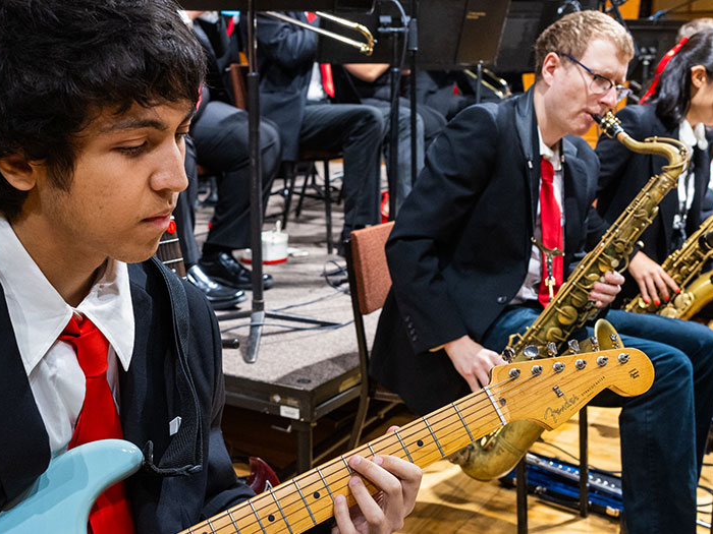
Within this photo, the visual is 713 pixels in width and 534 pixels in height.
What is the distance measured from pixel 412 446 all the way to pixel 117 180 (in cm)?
70

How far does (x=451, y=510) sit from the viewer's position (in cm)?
298

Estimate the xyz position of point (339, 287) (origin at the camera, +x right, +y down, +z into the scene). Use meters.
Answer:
(-0.08, 0.09, 4.30)

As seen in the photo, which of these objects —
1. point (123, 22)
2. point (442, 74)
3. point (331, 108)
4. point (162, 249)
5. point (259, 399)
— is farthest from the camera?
point (442, 74)

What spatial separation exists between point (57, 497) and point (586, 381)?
104 cm

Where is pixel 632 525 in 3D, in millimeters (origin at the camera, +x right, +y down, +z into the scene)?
(660, 624, 2458)

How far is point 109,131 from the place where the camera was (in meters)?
1.05

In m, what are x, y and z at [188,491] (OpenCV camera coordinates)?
(-0.22, 0.30, 1.31)

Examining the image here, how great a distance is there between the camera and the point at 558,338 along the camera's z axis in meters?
2.55

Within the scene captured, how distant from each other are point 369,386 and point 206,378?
142cm

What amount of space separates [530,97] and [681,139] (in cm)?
112

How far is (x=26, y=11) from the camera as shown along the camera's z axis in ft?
3.27

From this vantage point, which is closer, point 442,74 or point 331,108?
point 331,108

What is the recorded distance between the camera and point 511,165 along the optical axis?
249cm

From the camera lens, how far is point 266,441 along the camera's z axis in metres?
3.23

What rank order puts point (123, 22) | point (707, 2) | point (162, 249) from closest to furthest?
point (123, 22)
point (162, 249)
point (707, 2)

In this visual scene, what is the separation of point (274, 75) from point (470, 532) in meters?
2.30

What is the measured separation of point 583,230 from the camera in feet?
9.29

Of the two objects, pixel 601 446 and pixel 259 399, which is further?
pixel 601 446

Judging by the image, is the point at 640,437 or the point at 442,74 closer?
the point at 640,437

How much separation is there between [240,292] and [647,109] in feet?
5.28

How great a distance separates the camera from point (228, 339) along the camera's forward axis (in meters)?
3.29

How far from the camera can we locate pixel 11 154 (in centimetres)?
105
